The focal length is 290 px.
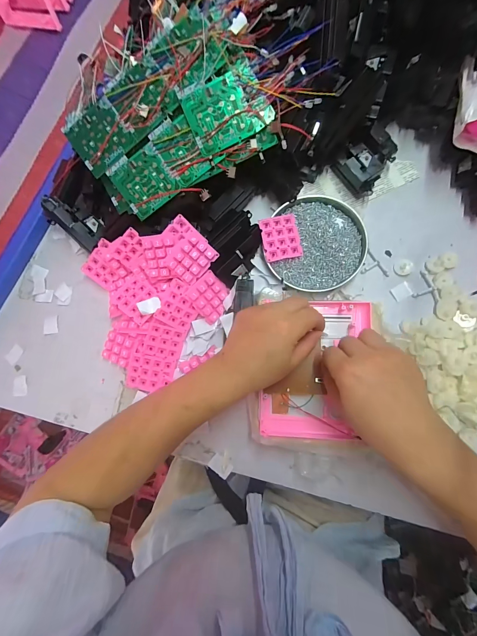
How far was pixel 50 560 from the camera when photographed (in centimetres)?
21.9

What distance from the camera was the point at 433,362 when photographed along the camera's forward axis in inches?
14.18

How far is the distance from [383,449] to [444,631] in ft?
1.688

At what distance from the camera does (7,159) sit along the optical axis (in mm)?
457

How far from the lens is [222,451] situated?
380mm

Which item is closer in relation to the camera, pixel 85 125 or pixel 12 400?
pixel 85 125

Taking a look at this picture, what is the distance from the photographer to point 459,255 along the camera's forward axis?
380mm

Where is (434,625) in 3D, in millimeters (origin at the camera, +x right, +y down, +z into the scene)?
(331, 520, 483)

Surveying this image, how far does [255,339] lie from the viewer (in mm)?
288

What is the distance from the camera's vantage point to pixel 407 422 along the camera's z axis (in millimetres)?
245

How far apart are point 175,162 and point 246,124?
10.0 cm

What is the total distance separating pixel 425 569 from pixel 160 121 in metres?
0.837

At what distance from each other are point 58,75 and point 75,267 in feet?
1.094

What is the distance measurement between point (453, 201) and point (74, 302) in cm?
57.7

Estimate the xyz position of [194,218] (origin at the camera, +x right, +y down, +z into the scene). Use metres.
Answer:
(-0.060, -0.137, 0.395)

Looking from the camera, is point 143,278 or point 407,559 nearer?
point 143,278

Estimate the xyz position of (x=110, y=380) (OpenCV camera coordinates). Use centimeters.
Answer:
(-18.4, 9.0, 41.1)

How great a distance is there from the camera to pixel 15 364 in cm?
43.6

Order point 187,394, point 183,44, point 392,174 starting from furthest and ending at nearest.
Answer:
point 392,174
point 183,44
point 187,394

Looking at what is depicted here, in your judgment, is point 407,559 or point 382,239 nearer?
point 382,239

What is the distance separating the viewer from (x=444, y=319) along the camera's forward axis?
369 mm

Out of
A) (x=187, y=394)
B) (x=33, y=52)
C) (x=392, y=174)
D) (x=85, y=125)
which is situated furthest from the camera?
(x=33, y=52)

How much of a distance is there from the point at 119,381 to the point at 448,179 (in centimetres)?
54.7
